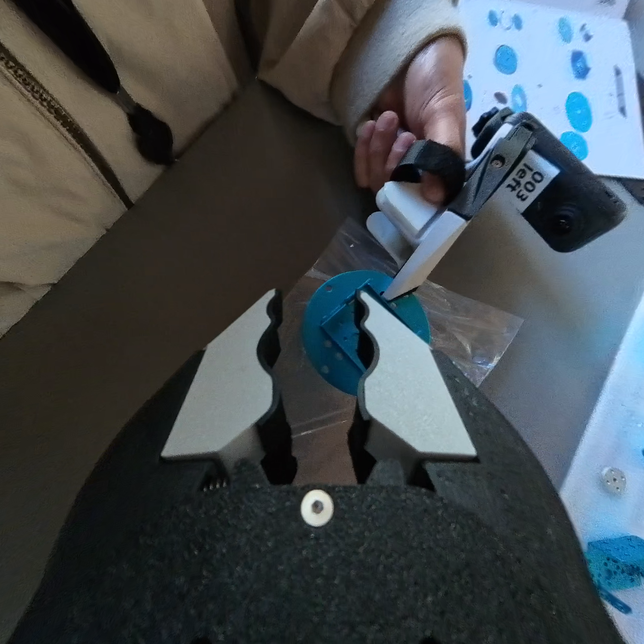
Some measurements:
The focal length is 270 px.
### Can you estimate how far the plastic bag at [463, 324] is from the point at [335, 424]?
143 mm.

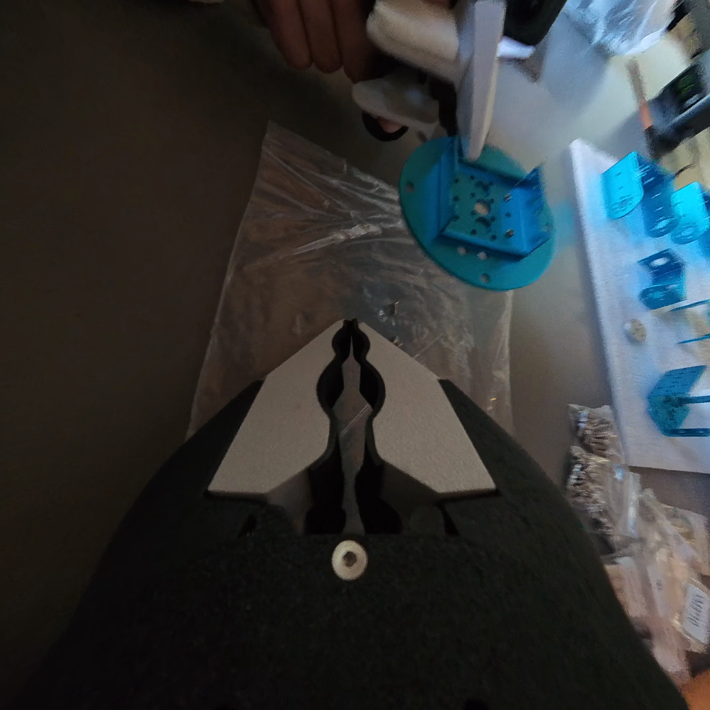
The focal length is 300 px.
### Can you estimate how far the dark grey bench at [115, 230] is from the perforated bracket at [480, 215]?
168 mm.

